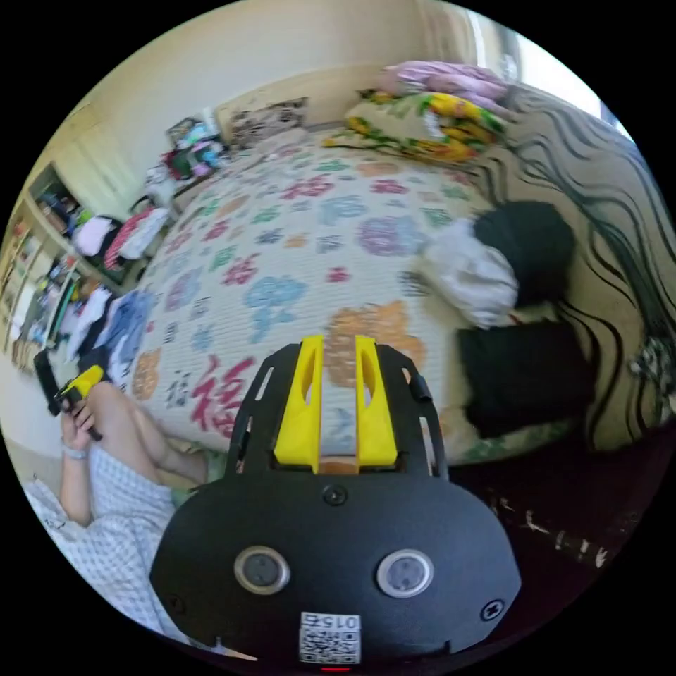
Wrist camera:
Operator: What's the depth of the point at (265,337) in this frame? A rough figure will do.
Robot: approximately 43cm
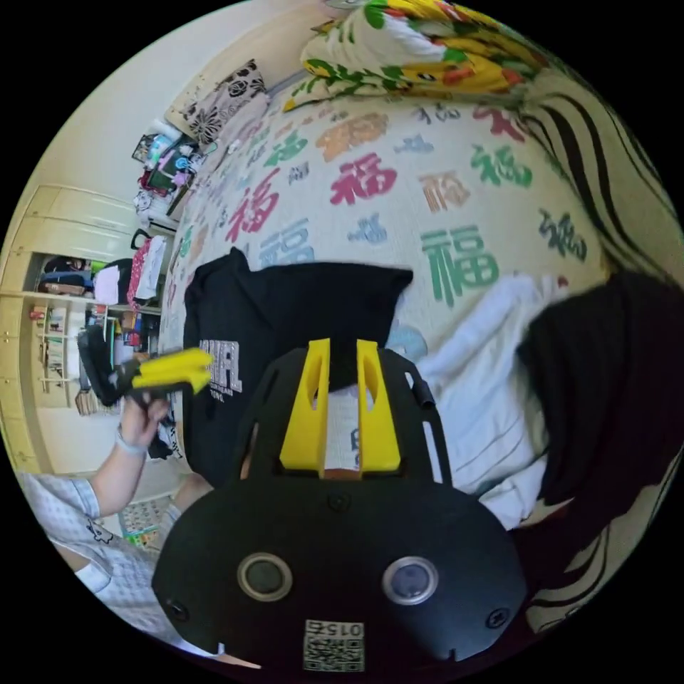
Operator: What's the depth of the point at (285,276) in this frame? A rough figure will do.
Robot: approximately 39cm
